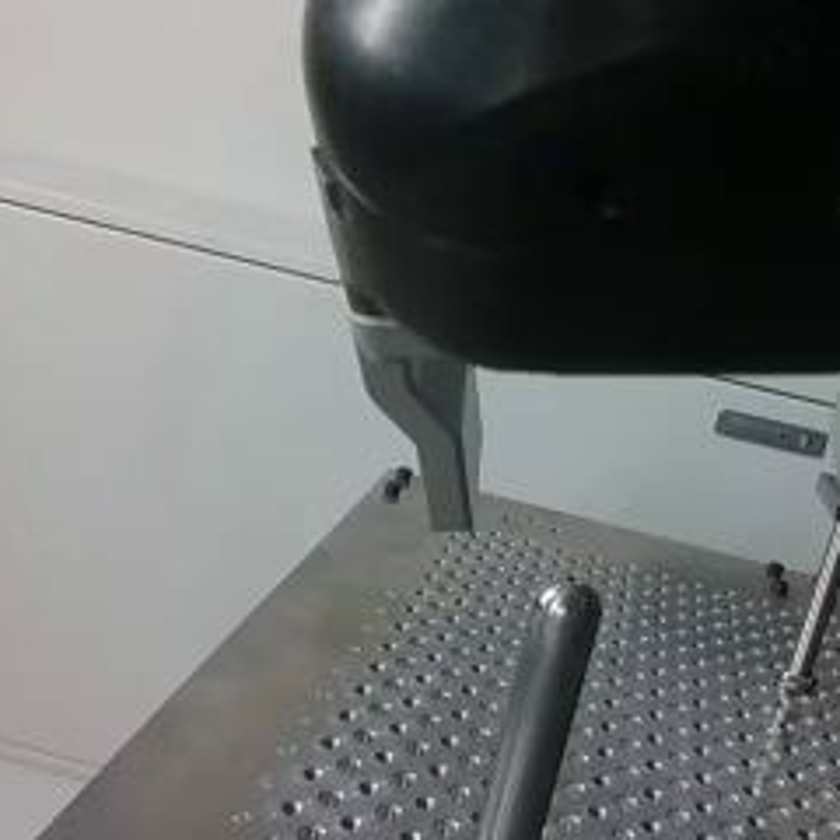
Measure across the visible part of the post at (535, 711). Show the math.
True size ≈ 1.1 cm
Opposite edges: (509, 704), (573, 721)
Apparent size = √((573 − 509)² + (721 − 704)²) = 66 px
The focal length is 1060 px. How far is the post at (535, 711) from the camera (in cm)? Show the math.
Distance from the camera = focal length × true size ÷ apparent size = 1060 × 1.1 ÷ 66 = 17.7 cm
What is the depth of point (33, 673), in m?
1.287
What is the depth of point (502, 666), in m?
0.473
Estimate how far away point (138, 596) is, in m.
1.244
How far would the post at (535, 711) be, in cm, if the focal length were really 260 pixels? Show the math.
Distance from the camera = focal length × true size ÷ apparent size = 260 × 1.1 ÷ 66 = 4.3 cm
